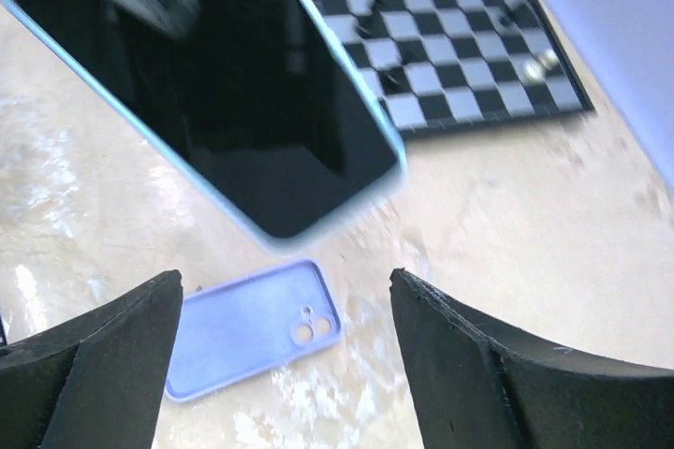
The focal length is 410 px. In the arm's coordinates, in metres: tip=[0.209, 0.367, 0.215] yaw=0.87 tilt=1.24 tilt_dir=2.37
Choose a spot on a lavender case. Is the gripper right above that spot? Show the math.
Lavender case: pixel (256, 322)
Where the gripper would land: (235, 361)
Offset right in the picture ≈ 0.016 m
Offset up in the picture ≈ 0.031 m
Picture right, in the arm's axes = (cos(yaw), sin(yaw)) = (cos(0.87), sin(0.87)) = (0.645, 0.764)
Picture up, in the arm's axes = (-sin(yaw), cos(yaw)) = (-0.764, 0.645)
Move = offset right × picture right + offset up × picture up = 0.016 × (0.645, 0.764) + 0.031 × (-0.764, 0.645) = (-0.013, 0.032) m
New position = tip + move = (0.209, 0.367) + (-0.013, 0.032) = (0.196, 0.399) m
Distance to move = √((-0.013)² + 0.032²) = 0.035 m
Lined up (within 0.02 m)? 0.035 ≥ 0.02, so no
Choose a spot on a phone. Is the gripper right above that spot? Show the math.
Phone: pixel (238, 88)
Where the gripper would land: (235, 361)
Offset right in the picture ≈ -0.022 m
Offset up in the picture ≈ 0.071 m
Picture right, in the arm's axes = (cos(yaw), sin(yaw)) = (cos(0.87), sin(0.87)) = (0.645, 0.764)
Picture up, in the arm's axes = (-sin(yaw), cos(yaw)) = (-0.764, 0.645)
Move = offset right × picture right + offset up × picture up = -0.022 × (0.645, 0.764) + 0.071 × (-0.764, 0.645) = (-0.068, 0.029) m
New position = tip + move = (0.209, 0.367) + (-0.068, 0.029) = (0.141, 0.396) m
Distance to move = √((-0.068)² + 0.029²) = 0.074 m
Lined up (within 0.02 m)? 0.074 ≥ 0.02, so no
